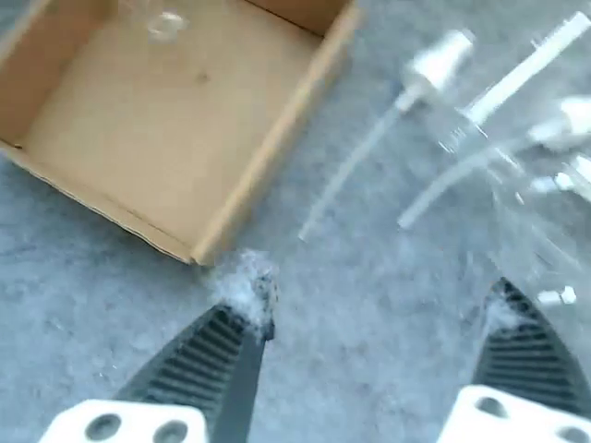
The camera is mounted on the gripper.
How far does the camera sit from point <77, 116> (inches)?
10.1 inches
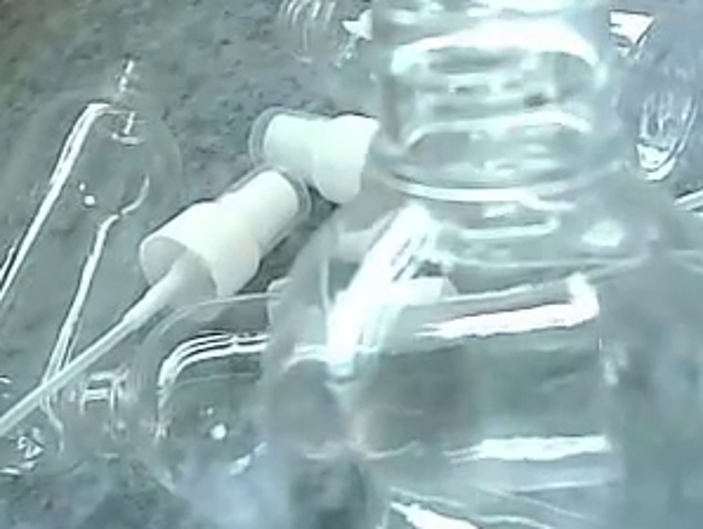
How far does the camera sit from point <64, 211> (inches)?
12.0 inches
